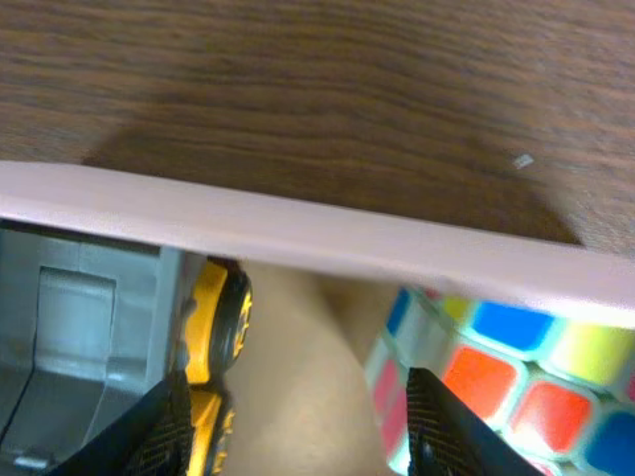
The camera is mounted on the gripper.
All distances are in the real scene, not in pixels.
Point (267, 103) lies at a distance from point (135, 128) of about five centimetres.
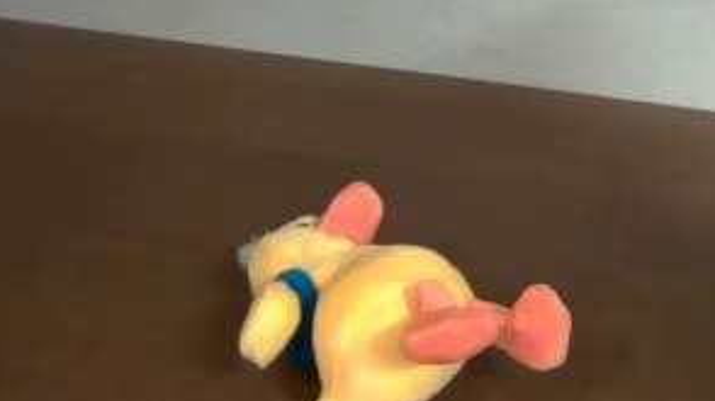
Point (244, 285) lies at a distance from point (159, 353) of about six centimetres.
